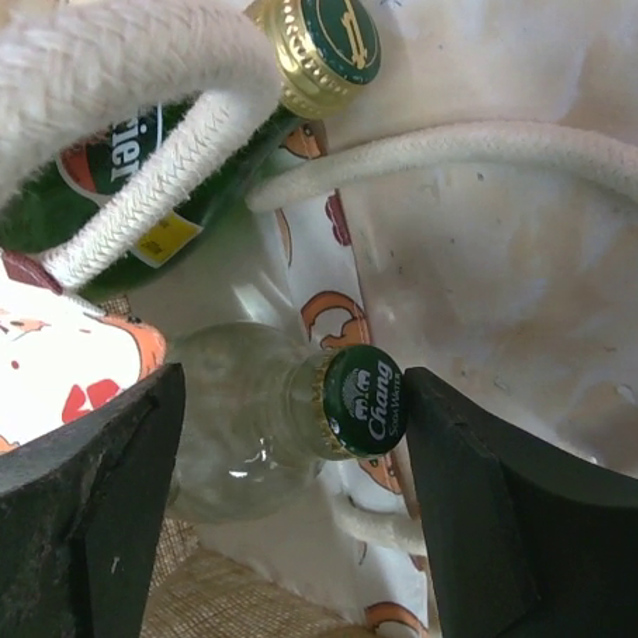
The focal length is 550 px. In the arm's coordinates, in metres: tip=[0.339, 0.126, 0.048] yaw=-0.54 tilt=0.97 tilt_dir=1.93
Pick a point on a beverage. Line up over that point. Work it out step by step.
Beverage: at (276, 406)
Spot straight below the gripper: (295, 379)
Error right in the image ≈ -0.002 m
Error up in the image ≈ -0.007 m
Image right, in the arm's axes = (cos(yaw), sin(yaw)) = (cos(-0.54), sin(-0.54)) = (0.858, -0.514)
Image up, in the arm's axes = (-sin(yaw), cos(yaw)) = (0.514, 0.858)
Move = error right * image right + error up * image up = -0.002 * (0.858, -0.514) + (-0.007) * (0.514, 0.858) = (-0.005, -0.005) m
Goal = tip + move = (0.339, 0.126) + (-0.005, -0.005) = (0.334, 0.121) m
Distance to move = sqrt((-0.005)^2 + (-0.005)^2) = 0.007 m
Lined up before the move (within 0.02 m)? 0.007 < 0.02, so yes
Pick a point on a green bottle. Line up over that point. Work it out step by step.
Green bottle: at (319, 27)
Spot straight below the gripper: (295, 379)
Error right in the image ≈ 0.010 m
Error up in the image ≈ 0.085 m
Image right, in the arm's axes = (cos(yaw), sin(yaw)) = (cos(-0.54), sin(-0.54)) = (0.858, -0.514)
Image up, in the arm's axes = (-sin(yaw), cos(yaw)) = (0.514, 0.858)
Move = error right * image right + error up * image up = 0.010 * (0.858, -0.514) + 0.085 * (0.514, 0.858) = (0.052, 0.068) m
Goal = tip + move = (0.339, 0.126) + (0.052, 0.068) = (0.391, 0.194) m
Distance to move = sqrt(0.052^2 + 0.068^2) = 0.086 m
Lined up before the move (within 0.02 m)? 0.086 >= 0.02, so no
